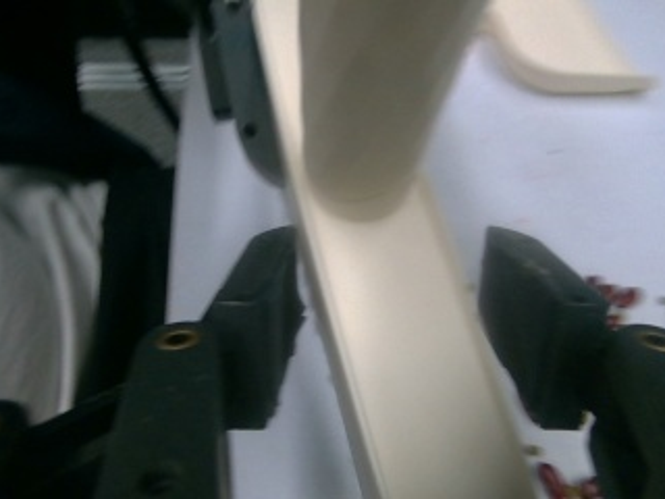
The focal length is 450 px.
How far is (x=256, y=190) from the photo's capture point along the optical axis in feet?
0.80

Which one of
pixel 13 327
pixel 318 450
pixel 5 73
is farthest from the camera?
pixel 5 73

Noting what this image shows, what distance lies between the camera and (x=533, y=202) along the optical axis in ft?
0.82

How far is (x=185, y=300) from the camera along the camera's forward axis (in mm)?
207

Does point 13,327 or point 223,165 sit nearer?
point 13,327

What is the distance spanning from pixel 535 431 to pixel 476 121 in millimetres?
185

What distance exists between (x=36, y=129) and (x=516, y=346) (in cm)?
29.4

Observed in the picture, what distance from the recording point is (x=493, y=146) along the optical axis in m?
0.27

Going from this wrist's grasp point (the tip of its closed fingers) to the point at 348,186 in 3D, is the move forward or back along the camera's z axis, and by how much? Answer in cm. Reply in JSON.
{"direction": "back", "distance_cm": 1.8}

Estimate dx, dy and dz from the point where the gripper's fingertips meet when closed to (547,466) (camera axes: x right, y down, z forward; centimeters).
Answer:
(7.2, 8.1, 6.5)

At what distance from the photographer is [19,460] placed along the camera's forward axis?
5.9cm

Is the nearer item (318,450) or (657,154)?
(318,450)

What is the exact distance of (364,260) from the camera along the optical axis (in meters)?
0.09

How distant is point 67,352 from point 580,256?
257mm

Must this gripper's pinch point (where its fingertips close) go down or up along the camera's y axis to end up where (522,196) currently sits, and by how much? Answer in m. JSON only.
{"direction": "up", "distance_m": 0.037}

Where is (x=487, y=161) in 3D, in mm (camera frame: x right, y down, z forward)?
(92, -53, 264)

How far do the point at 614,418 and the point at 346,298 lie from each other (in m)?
0.05

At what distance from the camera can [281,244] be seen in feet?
0.32

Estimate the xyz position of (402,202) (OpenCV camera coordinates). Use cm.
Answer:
(1.5, -1.0, 9.7)

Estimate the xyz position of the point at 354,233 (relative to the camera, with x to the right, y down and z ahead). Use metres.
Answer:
(0.005, -0.003, 0.095)

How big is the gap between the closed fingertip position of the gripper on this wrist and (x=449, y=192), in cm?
15.2

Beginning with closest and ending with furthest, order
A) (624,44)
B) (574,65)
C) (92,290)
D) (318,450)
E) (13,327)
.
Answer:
(318,450)
(13,327)
(92,290)
(574,65)
(624,44)

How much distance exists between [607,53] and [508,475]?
36.0cm

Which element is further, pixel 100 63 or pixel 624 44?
pixel 100 63

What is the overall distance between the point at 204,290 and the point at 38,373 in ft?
0.25

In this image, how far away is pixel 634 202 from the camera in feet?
0.84

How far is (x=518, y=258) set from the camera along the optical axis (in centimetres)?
8.7
